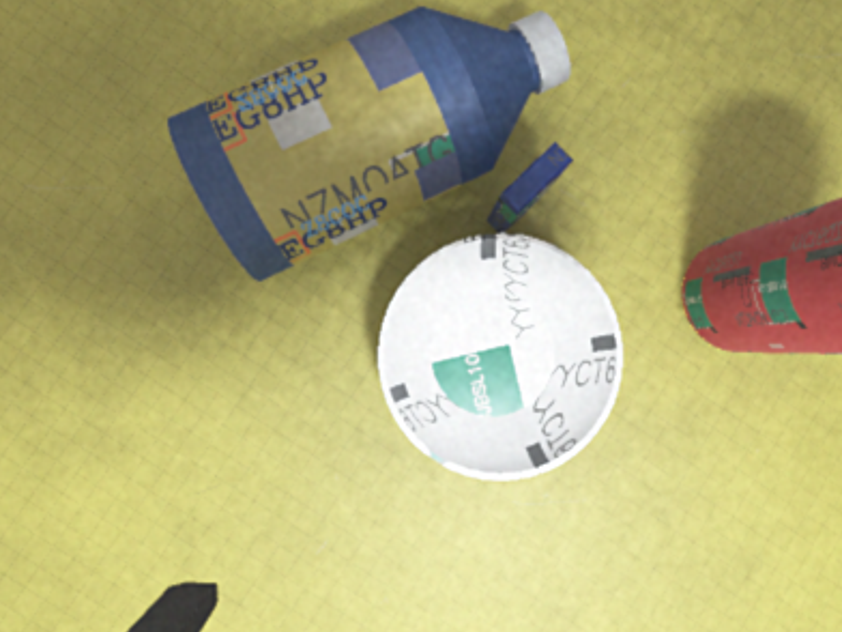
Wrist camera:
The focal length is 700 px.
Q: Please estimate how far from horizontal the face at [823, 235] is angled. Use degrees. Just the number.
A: 90
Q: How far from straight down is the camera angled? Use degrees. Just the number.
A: 2
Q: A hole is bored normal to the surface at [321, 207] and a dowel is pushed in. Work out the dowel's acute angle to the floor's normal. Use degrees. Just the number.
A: 47
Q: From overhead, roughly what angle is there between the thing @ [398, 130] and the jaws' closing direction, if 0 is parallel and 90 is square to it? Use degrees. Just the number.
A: 28
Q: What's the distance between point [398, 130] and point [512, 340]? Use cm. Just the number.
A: 11
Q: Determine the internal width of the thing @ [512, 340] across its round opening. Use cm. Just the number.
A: 9
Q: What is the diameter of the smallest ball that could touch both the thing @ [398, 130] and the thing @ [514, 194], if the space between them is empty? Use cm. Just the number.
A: 1
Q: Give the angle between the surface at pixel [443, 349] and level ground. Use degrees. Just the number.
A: 1
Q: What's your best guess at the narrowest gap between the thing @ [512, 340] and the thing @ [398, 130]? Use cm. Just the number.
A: 2
